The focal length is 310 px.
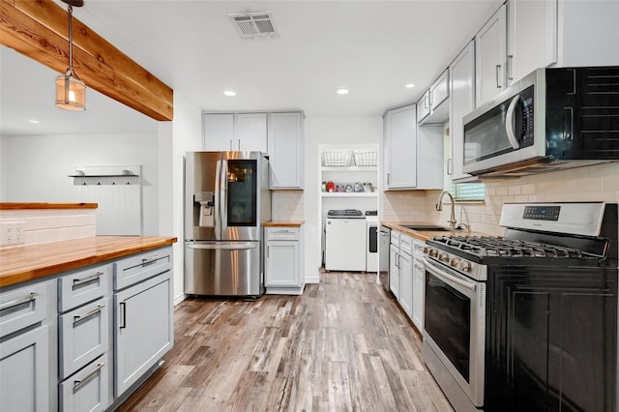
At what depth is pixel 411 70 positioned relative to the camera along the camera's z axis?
2885 millimetres

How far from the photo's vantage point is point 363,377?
2031 millimetres

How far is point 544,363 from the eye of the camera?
1387 mm

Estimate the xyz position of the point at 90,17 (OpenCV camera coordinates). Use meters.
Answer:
(-1.49, -1.28, 2.09)

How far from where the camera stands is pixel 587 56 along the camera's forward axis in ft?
4.51

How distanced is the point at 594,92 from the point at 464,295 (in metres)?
1.11

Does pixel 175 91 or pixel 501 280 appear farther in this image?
pixel 175 91

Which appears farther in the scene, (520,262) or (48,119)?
(48,119)

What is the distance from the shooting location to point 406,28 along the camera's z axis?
7.20 feet

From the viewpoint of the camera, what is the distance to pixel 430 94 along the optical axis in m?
3.22

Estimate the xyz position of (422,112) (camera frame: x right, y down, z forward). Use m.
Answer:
(1.31, -1.09, 3.58)

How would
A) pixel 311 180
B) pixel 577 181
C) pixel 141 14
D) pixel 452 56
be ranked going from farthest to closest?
pixel 311 180
pixel 452 56
pixel 141 14
pixel 577 181

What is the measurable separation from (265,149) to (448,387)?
332 cm

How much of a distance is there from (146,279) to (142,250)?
0.63 ft

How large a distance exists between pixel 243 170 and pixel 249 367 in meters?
2.21

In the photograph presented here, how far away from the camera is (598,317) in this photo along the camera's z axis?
138cm

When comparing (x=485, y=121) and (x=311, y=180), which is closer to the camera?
(x=485, y=121)

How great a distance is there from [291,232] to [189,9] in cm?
255

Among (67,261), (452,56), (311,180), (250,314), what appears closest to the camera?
(67,261)

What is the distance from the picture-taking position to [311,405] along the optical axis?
1.75 m

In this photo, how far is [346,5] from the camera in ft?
6.40

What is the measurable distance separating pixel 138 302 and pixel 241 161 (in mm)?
2215

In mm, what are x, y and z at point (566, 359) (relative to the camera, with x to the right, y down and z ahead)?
(1153, 689, 1379)
